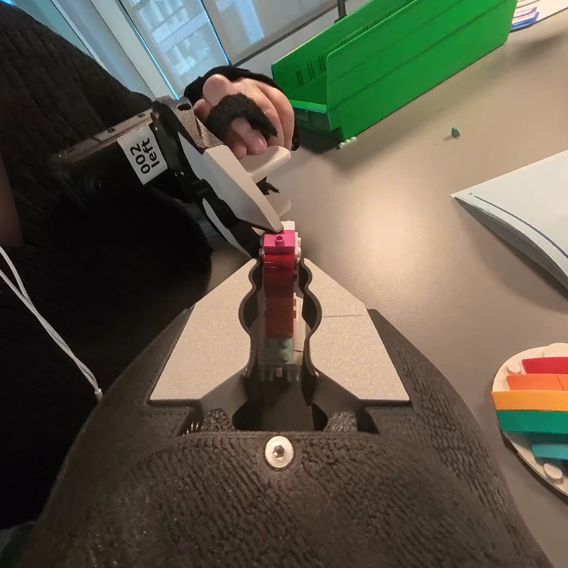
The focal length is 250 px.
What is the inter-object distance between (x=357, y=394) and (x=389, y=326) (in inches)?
1.25

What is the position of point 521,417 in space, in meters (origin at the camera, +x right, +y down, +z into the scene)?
(0.101, 0.057, 0.106)

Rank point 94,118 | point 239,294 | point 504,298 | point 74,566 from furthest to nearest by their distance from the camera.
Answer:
1. point 94,118
2. point 504,298
3. point 239,294
4. point 74,566

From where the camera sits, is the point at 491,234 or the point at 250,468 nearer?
the point at 250,468

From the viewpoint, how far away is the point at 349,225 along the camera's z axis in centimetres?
24.1

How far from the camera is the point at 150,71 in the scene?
2.464 m

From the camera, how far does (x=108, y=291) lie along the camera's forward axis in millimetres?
190

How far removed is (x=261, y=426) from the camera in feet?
0.512

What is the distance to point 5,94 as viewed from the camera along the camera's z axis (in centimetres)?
17.2

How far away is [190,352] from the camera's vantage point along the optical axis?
0.252ft

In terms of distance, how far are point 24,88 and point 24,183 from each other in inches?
3.23

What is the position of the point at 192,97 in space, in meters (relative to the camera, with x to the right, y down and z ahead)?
(-0.082, -0.168, 0.219)

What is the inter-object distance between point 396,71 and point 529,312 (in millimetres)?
336

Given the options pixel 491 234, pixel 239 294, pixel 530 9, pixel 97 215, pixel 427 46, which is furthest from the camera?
pixel 530 9

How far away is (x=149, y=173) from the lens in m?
0.214

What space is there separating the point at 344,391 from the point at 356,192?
0.821ft

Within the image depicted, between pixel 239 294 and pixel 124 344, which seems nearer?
pixel 239 294

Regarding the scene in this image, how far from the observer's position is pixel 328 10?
6.653ft

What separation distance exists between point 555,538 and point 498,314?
0.094 metres

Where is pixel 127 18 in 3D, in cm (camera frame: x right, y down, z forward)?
(-143.3, -242.8, 221.2)

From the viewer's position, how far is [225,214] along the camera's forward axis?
18.7 cm

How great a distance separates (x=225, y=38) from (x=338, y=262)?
3140 millimetres

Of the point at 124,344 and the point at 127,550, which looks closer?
the point at 127,550
